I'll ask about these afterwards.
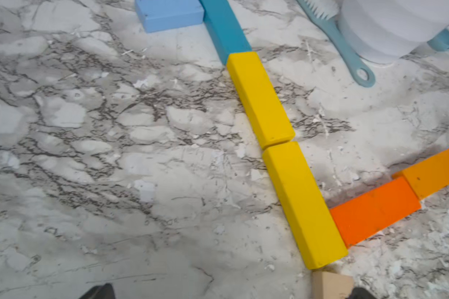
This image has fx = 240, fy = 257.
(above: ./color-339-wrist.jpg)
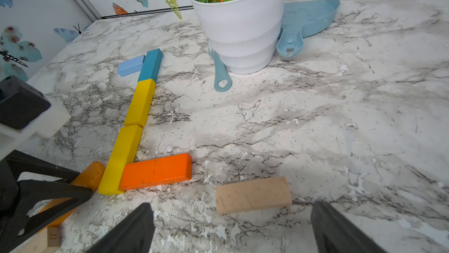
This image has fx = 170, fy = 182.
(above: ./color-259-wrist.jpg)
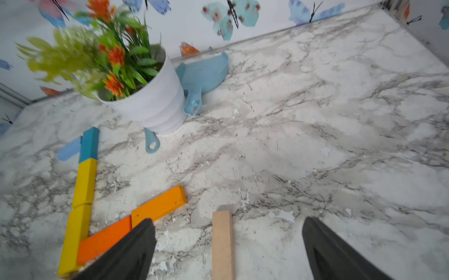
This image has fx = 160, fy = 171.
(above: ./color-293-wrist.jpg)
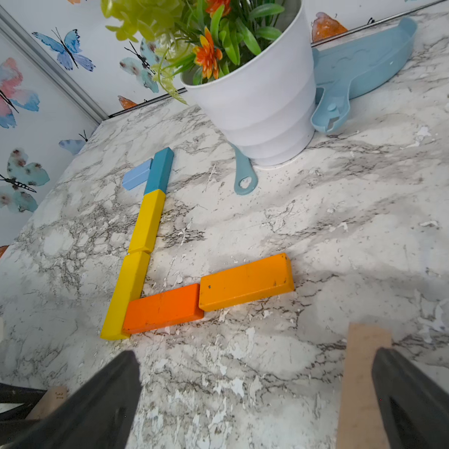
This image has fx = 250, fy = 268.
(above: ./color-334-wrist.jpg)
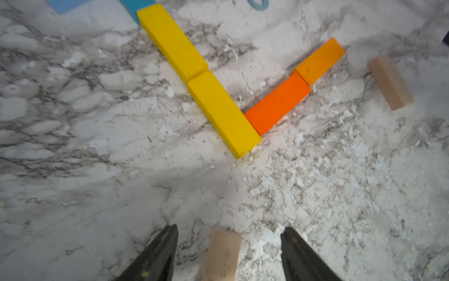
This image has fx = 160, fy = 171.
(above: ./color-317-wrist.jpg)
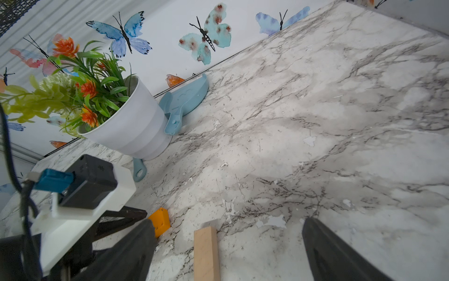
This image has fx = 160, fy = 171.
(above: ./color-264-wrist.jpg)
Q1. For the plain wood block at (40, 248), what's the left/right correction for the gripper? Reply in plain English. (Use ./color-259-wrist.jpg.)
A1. Taken left-right from the claw, the plain wood block at (40, 248) is located 217 millimeters to the left.

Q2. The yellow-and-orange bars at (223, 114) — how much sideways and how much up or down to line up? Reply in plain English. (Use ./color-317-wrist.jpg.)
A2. In the plane perpendicular to the gripper's axis, the tool must move to align with the yellow-and-orange bars at (223, 114) by 3 millimeters to the left and 40 millimeters up.

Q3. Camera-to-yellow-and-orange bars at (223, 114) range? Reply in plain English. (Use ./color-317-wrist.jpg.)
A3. The depth at the yellow-and-orange bars at (223, 114) is 159 millimeters.

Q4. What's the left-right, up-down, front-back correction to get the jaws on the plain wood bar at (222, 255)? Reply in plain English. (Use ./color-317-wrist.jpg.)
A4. I can touch the plain wood bar at (222, 255) with my fingertips by moving 4 millimeters to the left, 54 millimeters down and 18 millimeters forward.

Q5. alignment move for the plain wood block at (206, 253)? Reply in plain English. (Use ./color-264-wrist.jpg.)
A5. For a straight-on approach to the plain wood block at (206, 253), shift the end effector 22 millimeters to the left and 97 millimeters down.

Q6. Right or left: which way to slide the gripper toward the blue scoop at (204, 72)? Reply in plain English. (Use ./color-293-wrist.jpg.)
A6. To center on the blue scoop at (204, 72), the arm must translate left.

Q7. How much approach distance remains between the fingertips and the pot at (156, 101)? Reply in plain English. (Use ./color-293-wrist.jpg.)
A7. Projected onto the approach axis, the distance from the fingertips to the pot at (156, 101) comes to 182 millimeters.

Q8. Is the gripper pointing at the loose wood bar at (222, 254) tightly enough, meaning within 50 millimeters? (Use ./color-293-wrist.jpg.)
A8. nope

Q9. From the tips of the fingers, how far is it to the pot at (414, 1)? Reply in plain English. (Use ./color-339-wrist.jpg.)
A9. The distance separating the pot at (414, 1) from the fingertips is 282 millimeters.

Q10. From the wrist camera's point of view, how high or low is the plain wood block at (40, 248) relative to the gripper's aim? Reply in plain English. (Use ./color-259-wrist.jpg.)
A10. In the end effector's frame, the plain wood block at (40, 248)'s up/down displacement from the approach line is 123 millimeters down.

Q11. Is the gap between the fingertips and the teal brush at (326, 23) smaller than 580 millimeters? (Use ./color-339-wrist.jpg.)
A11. yep

